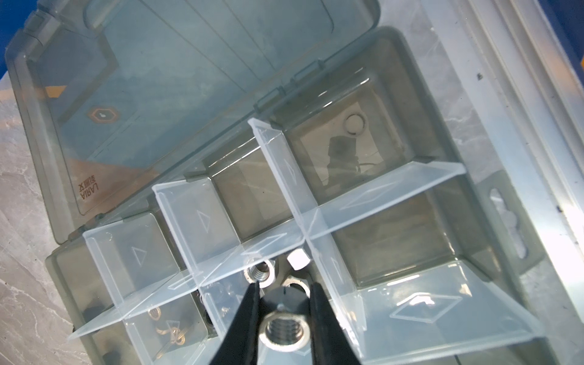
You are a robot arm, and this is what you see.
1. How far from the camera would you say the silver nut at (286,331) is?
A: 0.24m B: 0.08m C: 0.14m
B
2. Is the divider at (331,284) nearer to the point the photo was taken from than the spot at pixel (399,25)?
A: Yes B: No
A
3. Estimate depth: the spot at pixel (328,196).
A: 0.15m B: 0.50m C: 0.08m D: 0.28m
A
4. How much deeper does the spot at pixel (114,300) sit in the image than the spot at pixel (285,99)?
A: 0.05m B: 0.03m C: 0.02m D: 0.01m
B
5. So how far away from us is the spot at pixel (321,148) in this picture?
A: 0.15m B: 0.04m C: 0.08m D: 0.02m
A
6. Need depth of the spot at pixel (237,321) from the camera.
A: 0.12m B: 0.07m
B
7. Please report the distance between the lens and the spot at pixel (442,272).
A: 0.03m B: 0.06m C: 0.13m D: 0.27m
C
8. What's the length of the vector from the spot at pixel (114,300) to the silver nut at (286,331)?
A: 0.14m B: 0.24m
A
